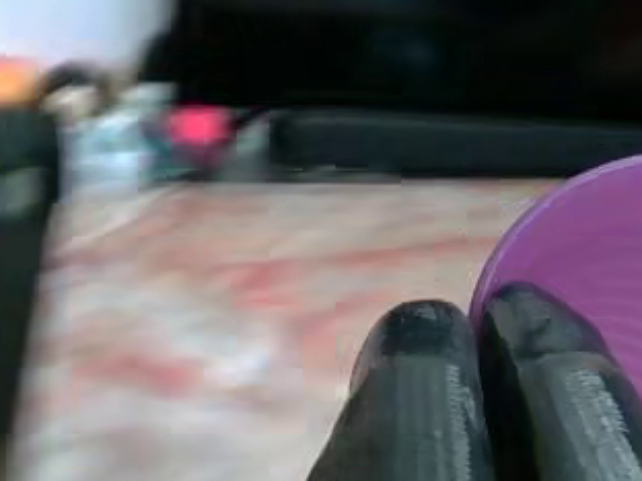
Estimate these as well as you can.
Out of pixel 233,204 and pixel 52,434, closest to the camera is pixel 52,434.
Out of pixel 367,194 and pixel 83,175, closest to the camera is pixel 367,194.
Out of pixel 385,196 and pixel 521,410, closest to the camera is pixel 521,410.
